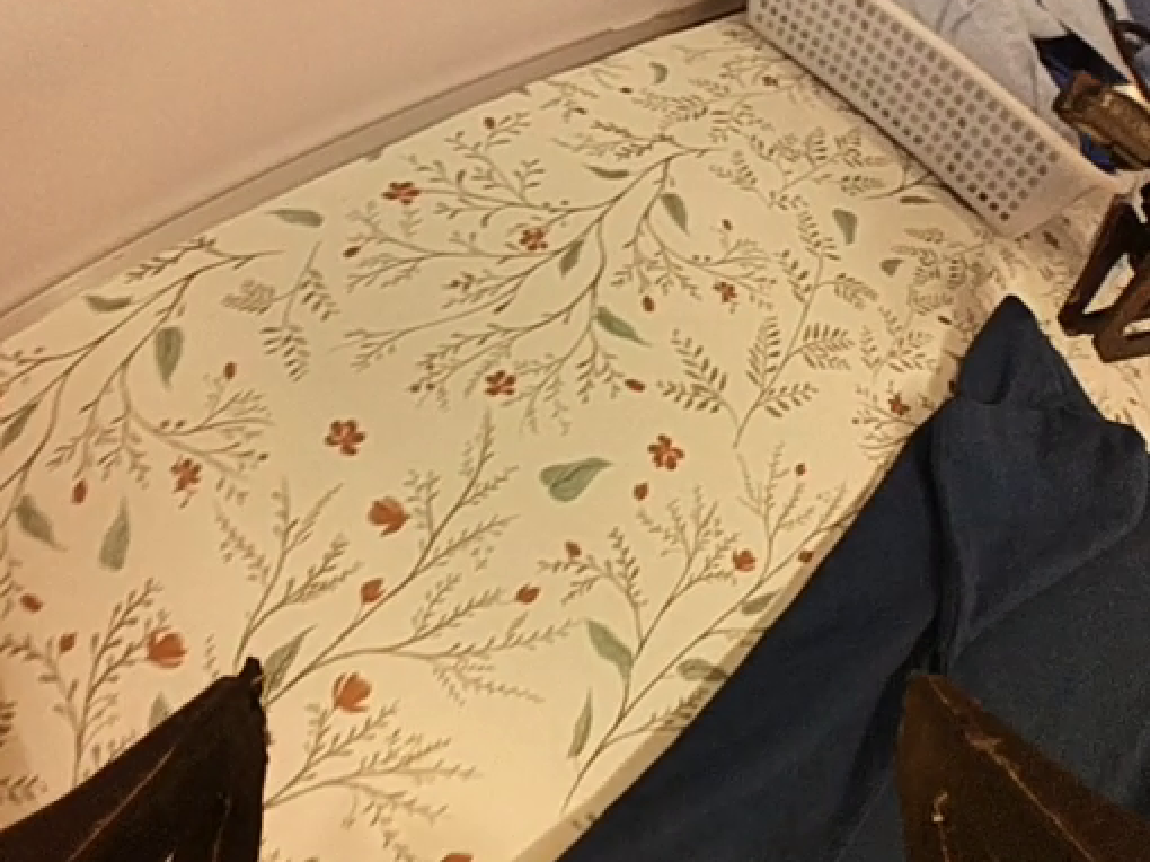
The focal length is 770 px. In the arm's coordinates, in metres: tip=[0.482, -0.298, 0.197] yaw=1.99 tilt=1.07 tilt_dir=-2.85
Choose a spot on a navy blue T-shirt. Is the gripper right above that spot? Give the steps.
Navy blue T-shirt: pixel (1029, 558)
Going straight down, the gripper lands at: (464, 778)
Gap right in the picture ≈ 0.279 m
Gap up in the picture ≈ 0.093 m
Picture right, in the arm's axes = (cos(yaw), sin(yaw)) = (cos(1.99), sin(1.99)) = (-0.407, 0.913)
Picture up, in the arm's axes = (-sin(yaw), cos(yaw)) = (-0.913, -0.407)
Move = gap right × picture right + gap up × picture up = 0.279 × (-0.407, 0.913) + 0.093 × (-0.913, -0.407) = (-0.198, 0.217) m
Target = tip + move = (0.482, -0.298) + (-0.198, 0.217) = (0.284, -0.081) m
Distance to move = √((-0.198)² + 0.217²) = 0.294 m
Lined up (within 0.02 m)? 0.294 ≥ 0.02, so no
